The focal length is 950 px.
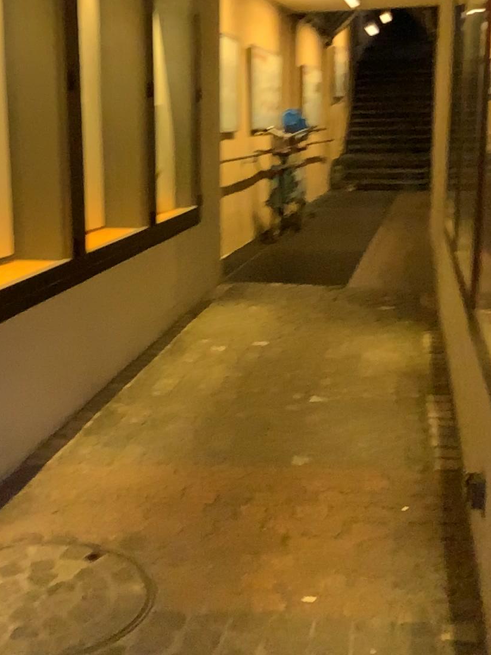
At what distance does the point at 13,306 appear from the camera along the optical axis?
341 centimetres

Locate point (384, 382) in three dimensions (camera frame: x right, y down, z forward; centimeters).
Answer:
(64, 26, 449)

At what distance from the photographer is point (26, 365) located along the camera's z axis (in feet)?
11.8

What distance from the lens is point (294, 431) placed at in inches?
150

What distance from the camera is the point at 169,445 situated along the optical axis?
363 cm

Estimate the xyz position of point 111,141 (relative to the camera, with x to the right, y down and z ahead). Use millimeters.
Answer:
(-669, -930, 4677)

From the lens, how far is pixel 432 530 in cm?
294

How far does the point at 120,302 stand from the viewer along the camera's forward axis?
15.7 feet

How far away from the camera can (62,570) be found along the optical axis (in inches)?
104

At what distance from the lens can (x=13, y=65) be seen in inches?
145

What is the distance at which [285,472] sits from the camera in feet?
11.2
